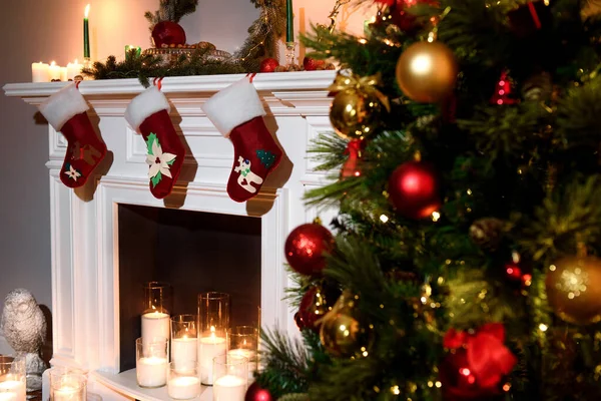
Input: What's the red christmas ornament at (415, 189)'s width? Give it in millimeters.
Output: 75 mm.
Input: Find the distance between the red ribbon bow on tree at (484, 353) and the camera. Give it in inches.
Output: 59.6 in.
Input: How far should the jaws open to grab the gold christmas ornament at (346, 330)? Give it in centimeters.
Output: 7.8 cm.
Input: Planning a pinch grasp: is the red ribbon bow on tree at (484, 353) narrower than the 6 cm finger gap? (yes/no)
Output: No.
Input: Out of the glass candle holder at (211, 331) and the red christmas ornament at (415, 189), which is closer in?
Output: The red christmas ornament.
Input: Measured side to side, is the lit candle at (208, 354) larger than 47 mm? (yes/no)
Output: Yes.
